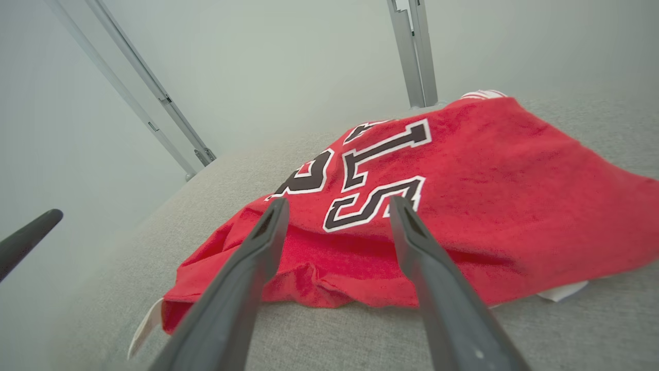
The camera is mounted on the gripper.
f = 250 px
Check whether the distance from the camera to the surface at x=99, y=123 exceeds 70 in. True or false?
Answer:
False
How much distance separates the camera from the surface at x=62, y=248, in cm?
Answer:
66.0 cm
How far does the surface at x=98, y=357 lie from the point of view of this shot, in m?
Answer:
0.250 m
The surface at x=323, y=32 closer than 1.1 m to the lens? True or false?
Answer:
True
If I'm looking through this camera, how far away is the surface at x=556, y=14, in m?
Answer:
0.455 m
